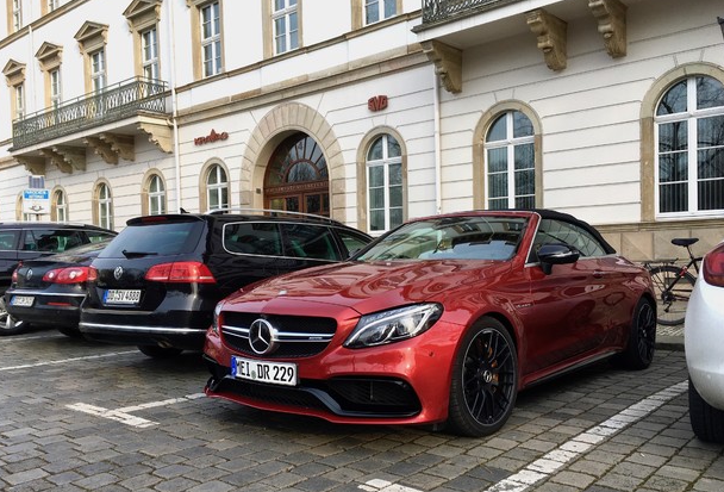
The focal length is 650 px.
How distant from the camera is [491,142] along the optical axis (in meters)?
13.1

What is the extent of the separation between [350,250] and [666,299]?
477 centimetres

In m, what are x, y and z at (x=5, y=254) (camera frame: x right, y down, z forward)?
(-5.24, 0.12, 9.61)

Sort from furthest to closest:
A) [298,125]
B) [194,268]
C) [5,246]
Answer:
[298,125]
[5,246]
[194,268]

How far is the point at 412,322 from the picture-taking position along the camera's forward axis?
360 cm

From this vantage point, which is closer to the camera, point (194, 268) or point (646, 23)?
point (194, 268)

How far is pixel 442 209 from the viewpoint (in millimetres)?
13642

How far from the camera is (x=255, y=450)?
12.4 feet

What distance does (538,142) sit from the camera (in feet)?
40.2

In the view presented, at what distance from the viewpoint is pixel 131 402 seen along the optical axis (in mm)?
5103

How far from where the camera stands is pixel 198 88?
19207 millimetres

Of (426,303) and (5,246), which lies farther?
(5,246)

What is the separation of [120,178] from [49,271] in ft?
50.7

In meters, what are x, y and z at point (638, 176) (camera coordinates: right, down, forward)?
(4.67, -1.17, 11.02)

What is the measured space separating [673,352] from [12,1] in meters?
30.9

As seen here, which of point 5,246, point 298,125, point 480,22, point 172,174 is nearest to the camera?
point 5,246

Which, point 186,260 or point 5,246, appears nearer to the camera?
point 186,260

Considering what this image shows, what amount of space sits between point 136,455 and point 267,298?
117cm

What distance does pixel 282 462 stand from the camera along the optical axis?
3.57m

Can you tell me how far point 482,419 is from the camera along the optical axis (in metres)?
3.89

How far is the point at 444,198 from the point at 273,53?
22.1ft

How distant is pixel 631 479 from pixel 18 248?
9.34m

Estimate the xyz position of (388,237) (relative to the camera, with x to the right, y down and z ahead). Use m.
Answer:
(0.23, -0.07, 5.54)
